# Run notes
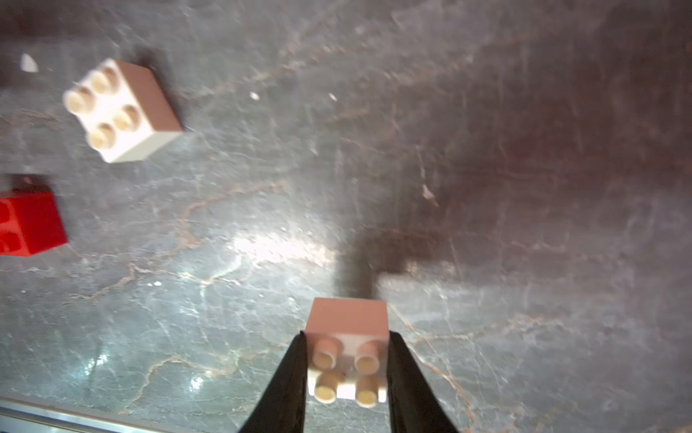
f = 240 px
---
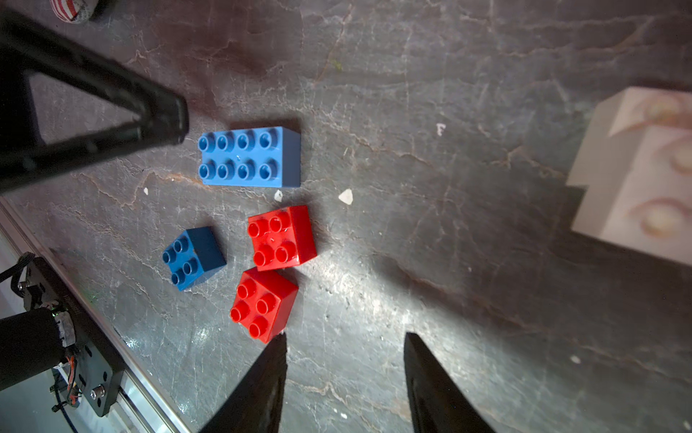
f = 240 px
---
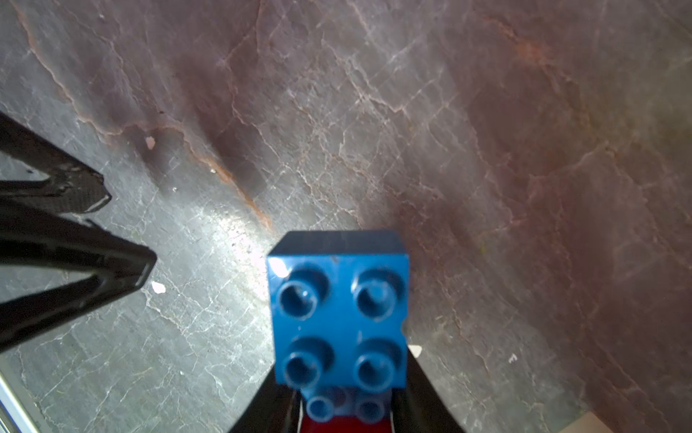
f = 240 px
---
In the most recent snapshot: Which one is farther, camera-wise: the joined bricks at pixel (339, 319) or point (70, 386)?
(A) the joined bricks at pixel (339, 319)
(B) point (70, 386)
(B)

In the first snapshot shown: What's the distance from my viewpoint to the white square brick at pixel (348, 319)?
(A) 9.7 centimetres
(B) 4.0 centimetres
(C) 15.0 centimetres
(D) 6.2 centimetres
(A)

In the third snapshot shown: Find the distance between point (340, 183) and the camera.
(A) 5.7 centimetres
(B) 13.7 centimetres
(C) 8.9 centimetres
(B)

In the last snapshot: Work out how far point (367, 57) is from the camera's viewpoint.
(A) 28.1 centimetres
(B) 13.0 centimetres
(B)

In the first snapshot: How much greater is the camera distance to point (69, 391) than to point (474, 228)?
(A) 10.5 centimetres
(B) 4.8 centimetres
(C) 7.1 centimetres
(C)

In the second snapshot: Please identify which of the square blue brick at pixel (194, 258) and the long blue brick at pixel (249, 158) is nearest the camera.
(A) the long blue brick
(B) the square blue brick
(A)

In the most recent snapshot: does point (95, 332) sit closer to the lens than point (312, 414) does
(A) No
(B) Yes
(A)

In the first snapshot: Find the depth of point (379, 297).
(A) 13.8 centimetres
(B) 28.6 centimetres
(A)

